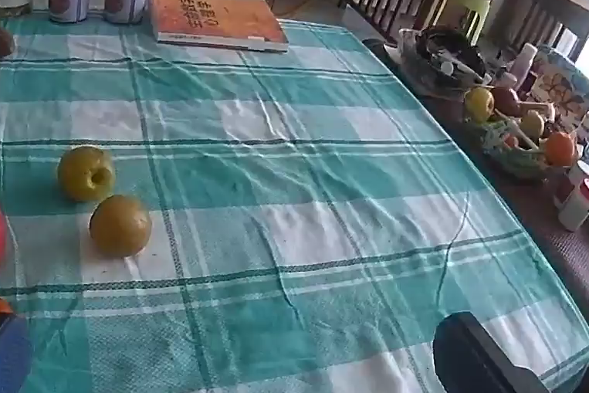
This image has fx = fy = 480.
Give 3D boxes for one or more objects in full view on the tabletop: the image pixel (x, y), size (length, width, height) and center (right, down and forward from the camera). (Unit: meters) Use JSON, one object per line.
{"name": "brown round pear", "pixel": [120, 226], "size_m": [0.043, 0.030, 0.033], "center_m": [-0.125, 0.026, 0.325]}

